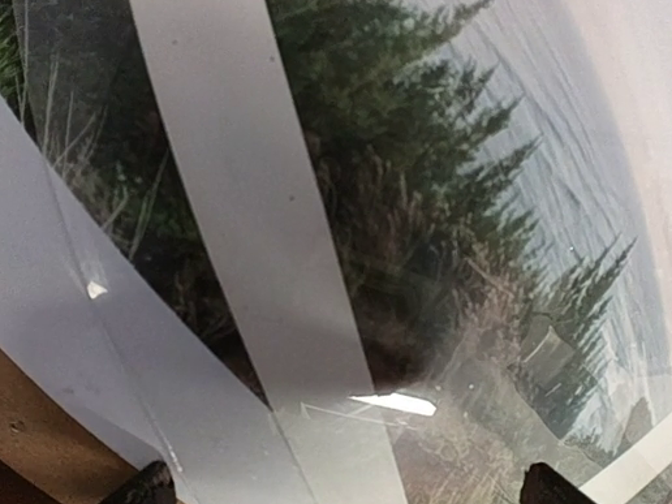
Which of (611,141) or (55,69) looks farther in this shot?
(611,141)

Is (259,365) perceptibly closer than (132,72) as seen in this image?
No

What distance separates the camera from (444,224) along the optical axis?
0.329 ft

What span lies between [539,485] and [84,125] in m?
0.120

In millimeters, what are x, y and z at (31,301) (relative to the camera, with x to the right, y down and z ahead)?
(-63, 10, 75)

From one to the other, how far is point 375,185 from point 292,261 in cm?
2.4

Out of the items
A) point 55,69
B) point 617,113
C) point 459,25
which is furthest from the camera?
point 617,113

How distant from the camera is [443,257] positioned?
0.102 metres

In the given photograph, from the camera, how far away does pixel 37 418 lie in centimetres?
8.0

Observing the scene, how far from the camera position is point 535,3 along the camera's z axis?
94 millimetres

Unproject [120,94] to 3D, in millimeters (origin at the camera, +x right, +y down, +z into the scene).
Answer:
(-41, -30, 73)

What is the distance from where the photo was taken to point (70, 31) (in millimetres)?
66

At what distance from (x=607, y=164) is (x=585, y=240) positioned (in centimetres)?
2.4

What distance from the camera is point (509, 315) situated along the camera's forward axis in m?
0.113

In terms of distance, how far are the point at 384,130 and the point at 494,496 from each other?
0.129 metres

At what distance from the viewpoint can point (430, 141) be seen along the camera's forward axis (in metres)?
0.094

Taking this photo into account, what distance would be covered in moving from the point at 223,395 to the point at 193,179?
48 mm

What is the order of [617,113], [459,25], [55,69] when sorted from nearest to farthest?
[55,69]
[459,25]
[617,113]

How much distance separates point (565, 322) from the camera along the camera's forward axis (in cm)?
12.2

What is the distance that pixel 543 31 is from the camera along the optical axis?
97 millimetres

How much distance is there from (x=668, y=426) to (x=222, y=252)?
0.233 metres

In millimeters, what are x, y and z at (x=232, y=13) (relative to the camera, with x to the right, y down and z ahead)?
(-20, -46, 75)

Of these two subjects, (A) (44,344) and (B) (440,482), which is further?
(B) (440,482)
